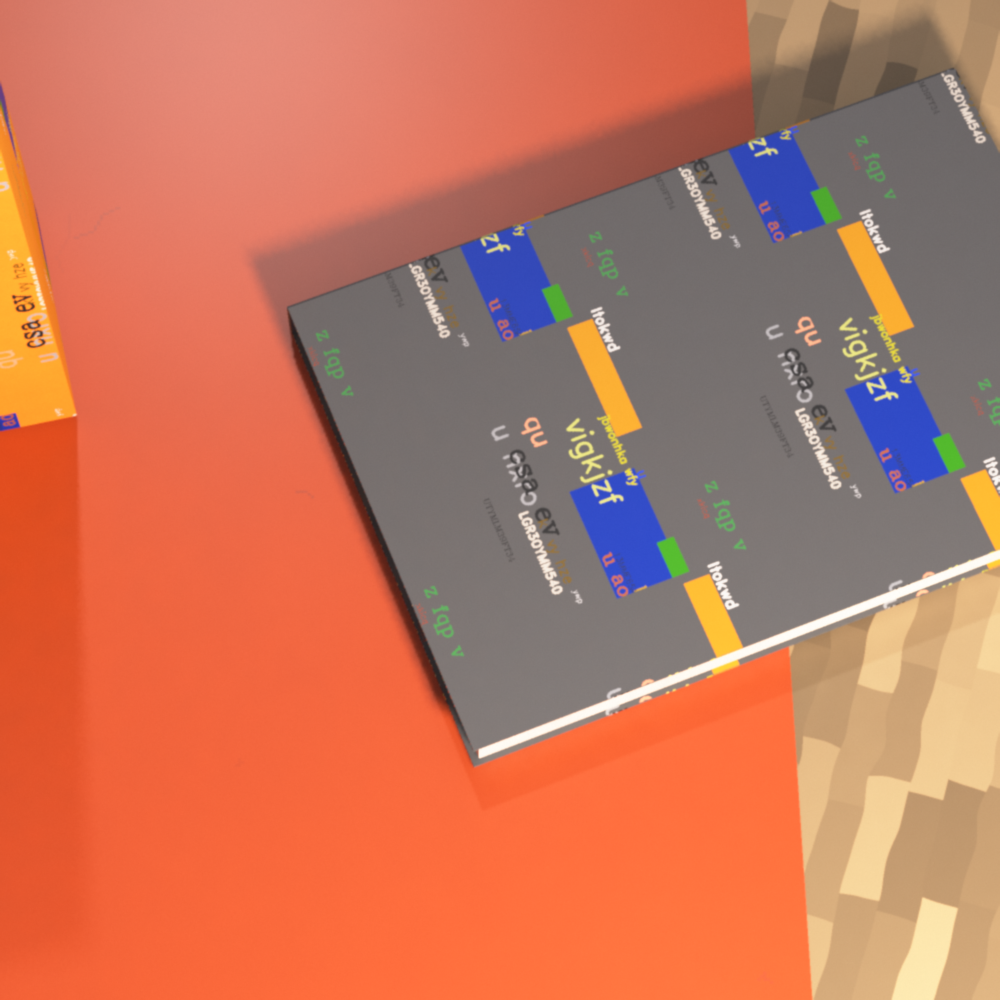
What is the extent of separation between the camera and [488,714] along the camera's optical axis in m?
0.814

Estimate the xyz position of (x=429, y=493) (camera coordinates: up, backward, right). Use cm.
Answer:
(0.2, -83.6, -1.8)

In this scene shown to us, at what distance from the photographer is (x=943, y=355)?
852 mm

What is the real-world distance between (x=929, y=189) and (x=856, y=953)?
20.6cm

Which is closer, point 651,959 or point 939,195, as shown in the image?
point 651,959

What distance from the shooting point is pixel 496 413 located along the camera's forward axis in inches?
33.27

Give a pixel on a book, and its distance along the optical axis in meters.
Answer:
[682, 413], 0.845 meters

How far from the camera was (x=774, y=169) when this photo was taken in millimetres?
872

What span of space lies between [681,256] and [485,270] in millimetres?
52

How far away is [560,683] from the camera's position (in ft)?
2.680

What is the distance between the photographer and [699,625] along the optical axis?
0.823 metres

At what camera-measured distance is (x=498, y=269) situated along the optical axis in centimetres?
86.1

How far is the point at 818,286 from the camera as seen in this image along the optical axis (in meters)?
0.859

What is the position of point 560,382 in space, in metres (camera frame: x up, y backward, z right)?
(0.030, -0.848, 0.016)

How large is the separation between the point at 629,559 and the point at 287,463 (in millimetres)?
95

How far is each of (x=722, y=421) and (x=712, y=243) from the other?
0.051m
